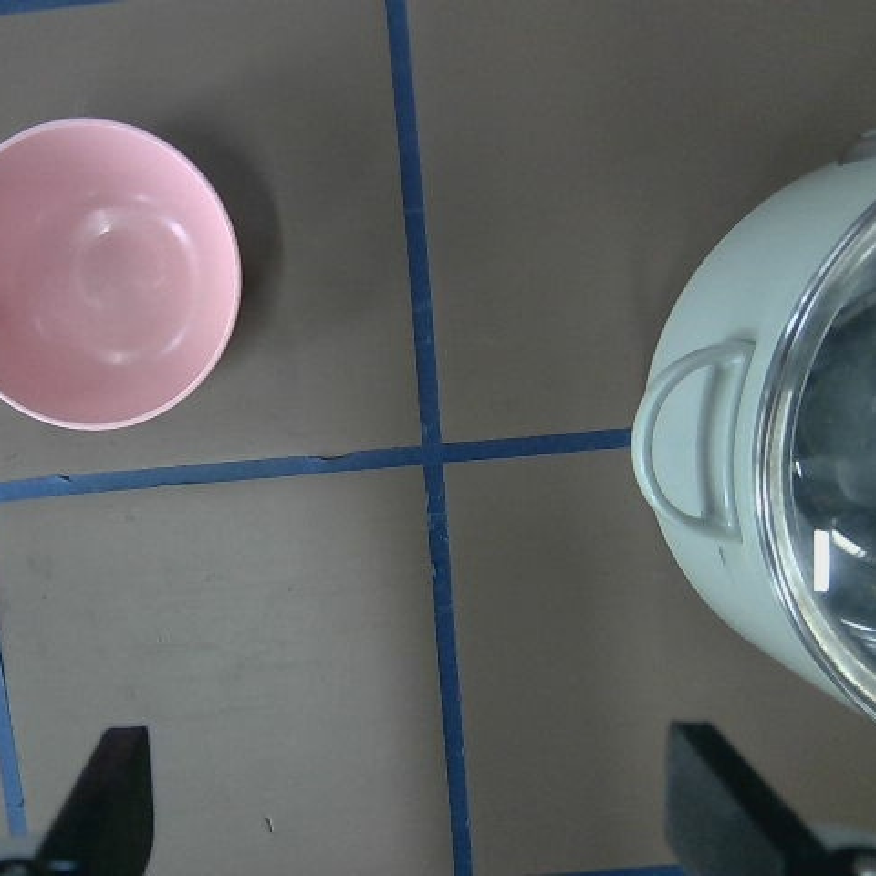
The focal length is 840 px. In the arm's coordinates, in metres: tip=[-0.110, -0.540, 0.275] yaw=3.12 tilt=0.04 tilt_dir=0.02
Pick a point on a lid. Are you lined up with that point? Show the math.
Lid: pixel (836, 420)
Where the gripper would land: (383, 495)
Error right in the picture ≈ 0.202 m
Error up in the picture ≈ 0.041 m
Picture right, in the arm's axes = (cos(yaw), sin(yaw)) = (cos(3.12), sin(3.12)) = (-1.000, 0.022)
Picture up, in the arm's axes = (-sin(yaw), cos(yaw)) = (-0.022, -1.000)
Move = error right × picture right + error up × picture up = 0.202 × (-1.000, 0.022) + 0.041 × (-0.022, -1.000) = (-0.203, -0.037) m
Goal = tip + move = (-0.110, -0.540) + (-0.203, -0.037) = (-0.313, -0.577) m
Length of the move = √((-0.203)² + (-0.037)²) = 0.206 m
Lined up (within 0.02 m)? 0.206 ≥ 0.02, so no
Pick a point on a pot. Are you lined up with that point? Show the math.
Pot: pixel (776, 424)
Where the gripper would land: (383, 495)
Error right in the picture ≈ 0.132 m
Error up in the picture ≈ 0.049 m
Picture right, in the arm's axes = (cos(yaw), sin(yaw)) = (cos(3.12), sin(3.12)) = (-1.000, 0.022)
Picture up, in the arm's axes = (-sin(yaw), cos(yaw)) = (-0.022, -1.000)
Move = error right × picture right + error up × picture up = 0.132 × (-1.000, 0.022) + 0.049 × (-0.022, -1.000) = (-0.133, -0.046) m
Goal = tip + move = (-0.110, -0.540) + (-0.133, -0.046) = (-0.243, -0.586) m
Length of the move = √((-0.133)² + (-0.046)²) = 0.141 m
Lined up (within 0.02 m)? 0.141 ≥ 0.02, so no
